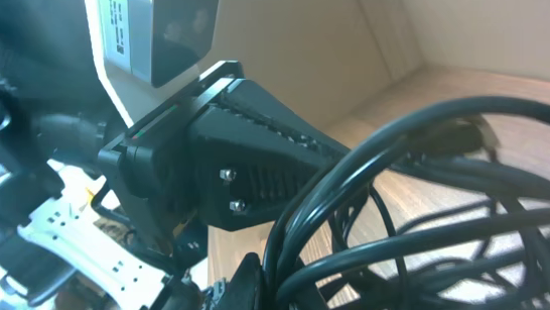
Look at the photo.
Camera distance of point (52,85)?
Options: 37 centimetres | 156 centimetres | 18 centimetres | 76 centimetres
-> 18 centimetres
Can you tell how far point (437,46) is from the camera?
Options: 59 centimetres | 86 centimetres
-> 86 centimetres
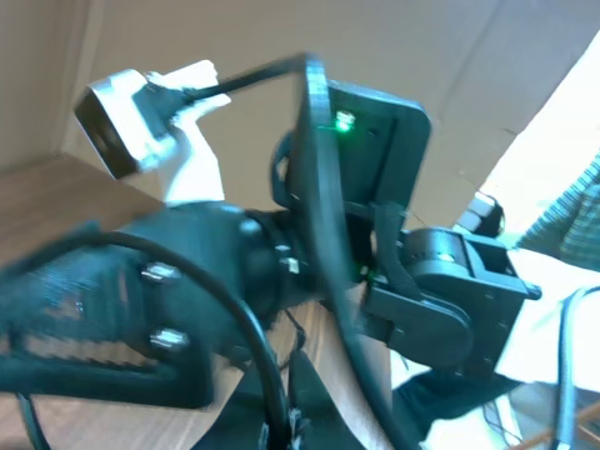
Camera distance of point (511,263)?
Options: 23 centimetres | 13 centimetres
-> 23 centimetres
Can you tell how far point (431,96) is from the camera?
Options: 149 centimetres | 101 centimetres | 68 centimetres | 46 centimetres
-> 68 centimetres
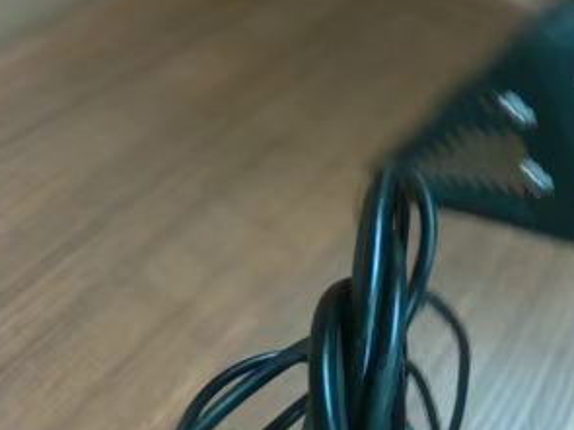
Camera distance of point (341,230)?
Options: 89 centimetres | 53 centimetres
-> 53 centimetres
Can you tell how far point (49,238) is from the camera?
Options: 13 centimetres | 51 centimetres | 25 centimetres | 6 centimetres
-> 51 centimetres
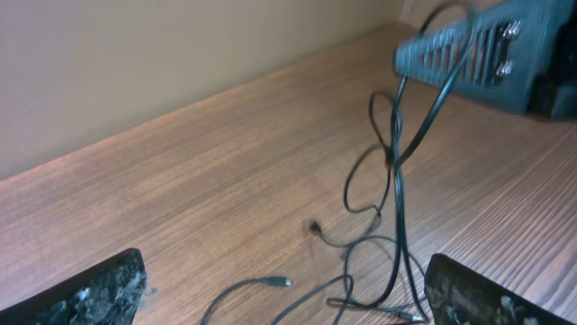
Camera distance of point (400,145)?
Options: 55 centimetres | 39 centimetres
-> 55 centimetres
Can you tell how far point (428,68) is from the camera?
Options: 19 centimetres | 10 centimetres
-> 19 centimetres
